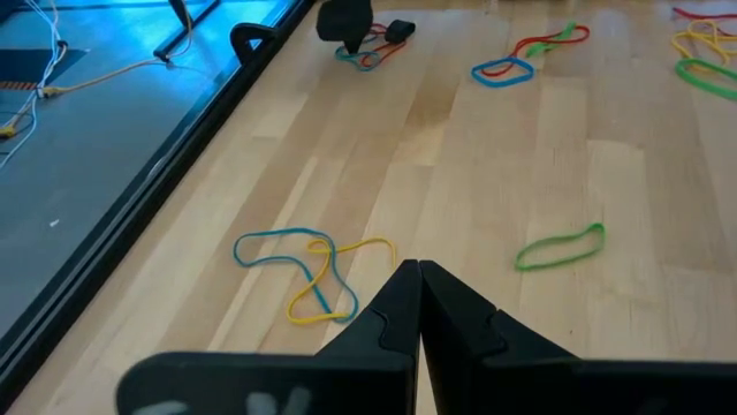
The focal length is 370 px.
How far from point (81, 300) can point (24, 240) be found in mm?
2017

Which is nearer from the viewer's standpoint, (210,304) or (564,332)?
(564,332)

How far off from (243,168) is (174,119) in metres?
2.117

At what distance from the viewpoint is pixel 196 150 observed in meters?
0.454

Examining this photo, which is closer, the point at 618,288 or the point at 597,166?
the point at 618,288

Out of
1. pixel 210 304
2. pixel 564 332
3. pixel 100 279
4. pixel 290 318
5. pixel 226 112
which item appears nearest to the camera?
pixel 564 332

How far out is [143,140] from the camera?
212.8 centimetres

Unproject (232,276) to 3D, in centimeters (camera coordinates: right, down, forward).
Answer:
(-12.9, 6.0, 34.4)

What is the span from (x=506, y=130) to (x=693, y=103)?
18.3cm

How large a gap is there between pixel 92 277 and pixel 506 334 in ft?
1.370

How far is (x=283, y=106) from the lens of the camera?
19.21 inches

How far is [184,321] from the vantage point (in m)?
0.324

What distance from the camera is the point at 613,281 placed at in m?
0.279

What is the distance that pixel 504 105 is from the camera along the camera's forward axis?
41.5cm

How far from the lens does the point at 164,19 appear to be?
10.386 ft

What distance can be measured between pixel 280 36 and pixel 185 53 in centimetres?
260.4

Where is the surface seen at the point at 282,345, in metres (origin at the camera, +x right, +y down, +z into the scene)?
(-0.071, 0.106, 0.296)

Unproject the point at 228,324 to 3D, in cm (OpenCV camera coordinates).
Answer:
(-12.2, 9.6, 31.5)

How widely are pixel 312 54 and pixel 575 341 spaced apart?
1.625 feet

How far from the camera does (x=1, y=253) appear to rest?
1.762m

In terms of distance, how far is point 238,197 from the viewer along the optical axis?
1.323 feet

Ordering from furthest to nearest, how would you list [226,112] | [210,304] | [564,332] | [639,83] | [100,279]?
[226,112]
[639,83]
[100,279]
[210,304]
[564,332]

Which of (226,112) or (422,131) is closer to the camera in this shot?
(422,131)
